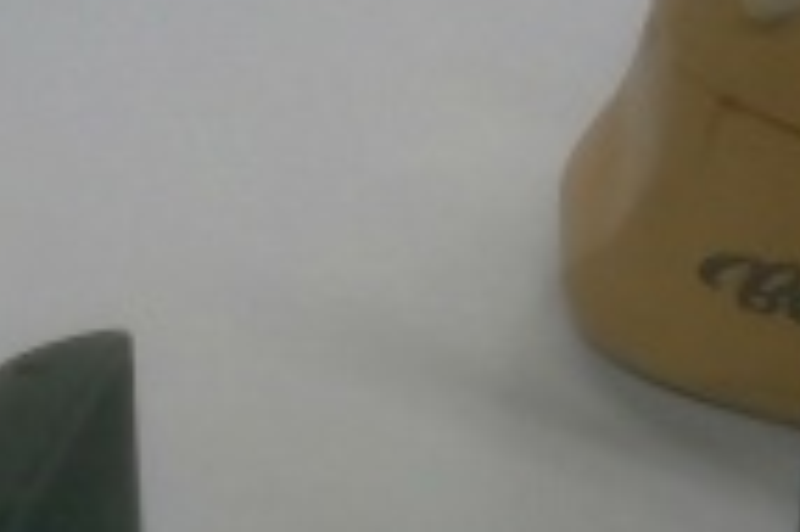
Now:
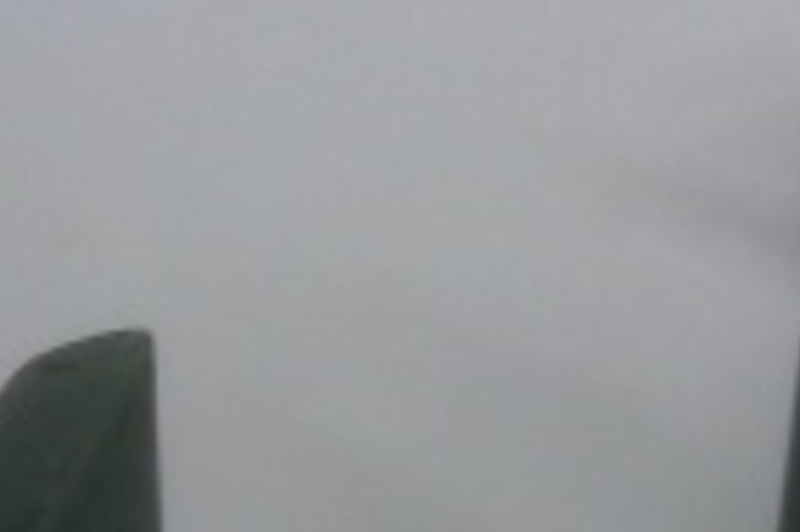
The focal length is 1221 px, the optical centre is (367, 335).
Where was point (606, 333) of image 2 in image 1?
[307, 503]
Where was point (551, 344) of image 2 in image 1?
[249, 520]
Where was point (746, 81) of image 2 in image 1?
[459, 209]
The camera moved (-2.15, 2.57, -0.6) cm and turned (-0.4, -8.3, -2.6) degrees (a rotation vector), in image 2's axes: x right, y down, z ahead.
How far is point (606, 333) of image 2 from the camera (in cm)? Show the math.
In image 1: (307, 503)
Lens distortion: small
Without the rotation = (307, 503) rotated by (0.4, 8.3, 2.6) degrees = (477, 496)
Shift in y = 496 - 333 = 163 px
Pixels from centre = 496 - 335 = 161 px
Depth = (focal length * move down - pixels from centre * move ahead) / shift = (1221 * 2.57 - 161 * (-0.6)) / 163 = (3137.97 - (-96.6)) / 163 = 3234.57 / 163 = 19.8 cm
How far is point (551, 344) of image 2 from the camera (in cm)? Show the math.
In image 1: (249, 520)
Lens distortion: small
Without the rotation = (249, 520) rotated by (0.4, 8.3, 2.6) degrees = (418, 509)
Shift in y = 509 - 344 = 165 px
Pixels from centre = 509 - 335 = 174 px
Depth = (focal length * move down - pixels from centre * move ahead) / shift = (1221 * 2.57 - 174 * (-0.6)) / 165 = (3137.97 - (-104.4)) / 165 = 3242.37 / 165 = 19.7 cm
